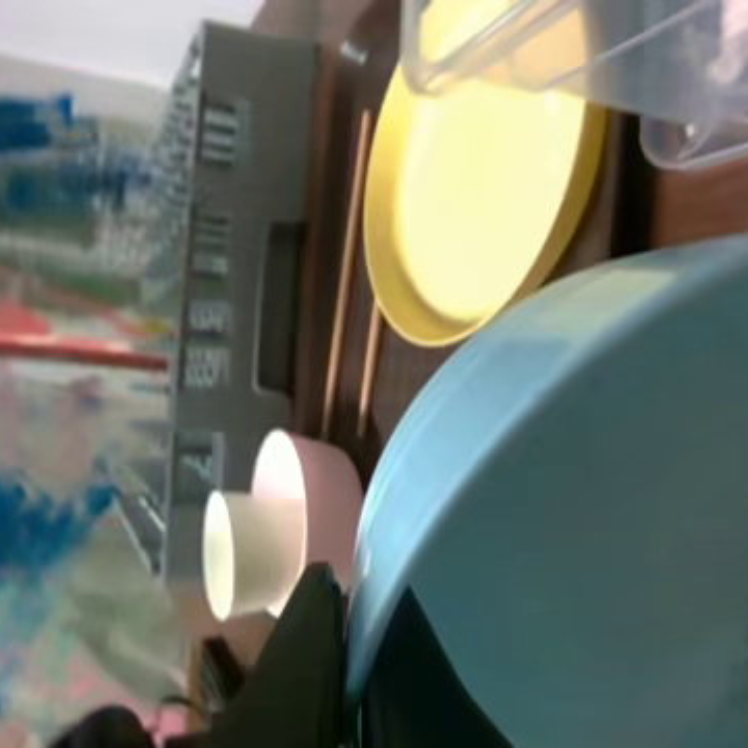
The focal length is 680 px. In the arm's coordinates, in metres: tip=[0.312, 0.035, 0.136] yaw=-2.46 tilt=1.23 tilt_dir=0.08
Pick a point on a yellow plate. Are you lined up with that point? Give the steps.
Yellow plate: at (485, 152)
Going straight down, the gripper lands at: (526, 601)
Error right in the picture ≈ -0.165 m
Error up in the picture ≈ 0.171 m
Picture right, in the arm's axes = (cos(yaw), sin(yaw)) = (cos(-2.46), sin(-2.46)) = (-0.777, -0.630)
Picture up, in the arm's axes = (-sin(yaw), cos(yaw)) = (0.630, -0.777)
Move = error right × picture right + error up × picture up = -0.165 × (-0.777, -0.630) + 0.171 × (0.630, -0.777) = (0.236, -0.029) m
Goal = tip + move = (0.312, 0.035) + (0.236, -0.029) = (0.548, 0.006) m
Length of the move = √(0.236² + (-0.029)²) = 0.238 m
Lined up (within 0.02 m)? 0.238 ≥ 0.02, so no
